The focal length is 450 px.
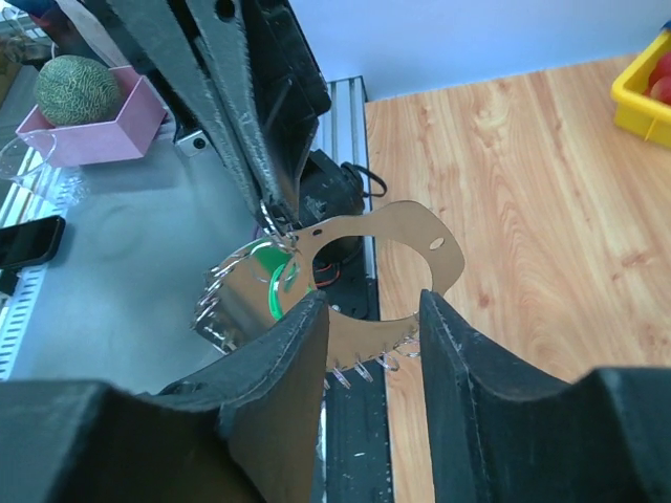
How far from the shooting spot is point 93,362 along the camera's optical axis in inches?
22.38

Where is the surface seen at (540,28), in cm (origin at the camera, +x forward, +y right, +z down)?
(62.3, 29.8, -32.3)

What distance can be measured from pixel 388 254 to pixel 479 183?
14.9 cm

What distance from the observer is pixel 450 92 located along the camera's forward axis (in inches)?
25.53

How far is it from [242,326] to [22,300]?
0.612 metres

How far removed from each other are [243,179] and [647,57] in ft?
1.914

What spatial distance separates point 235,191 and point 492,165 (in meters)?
0.354

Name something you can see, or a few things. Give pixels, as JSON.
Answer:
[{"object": "keyring", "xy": [446, 255]}]

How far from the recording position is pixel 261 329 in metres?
0.177

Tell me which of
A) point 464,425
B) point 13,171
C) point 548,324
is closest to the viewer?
point 464,425

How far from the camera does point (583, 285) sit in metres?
0.460

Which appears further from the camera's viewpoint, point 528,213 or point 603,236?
point 528,213

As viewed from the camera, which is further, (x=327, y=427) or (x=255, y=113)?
(x=327, y=427)

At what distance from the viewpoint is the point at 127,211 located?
68.6 centimetres

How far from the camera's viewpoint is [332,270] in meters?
0.529

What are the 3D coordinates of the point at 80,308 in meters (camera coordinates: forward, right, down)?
(0.615, -0.332, 0.075)

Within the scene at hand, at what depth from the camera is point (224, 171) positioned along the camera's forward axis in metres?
0.677

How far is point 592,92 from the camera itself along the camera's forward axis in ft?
1.910
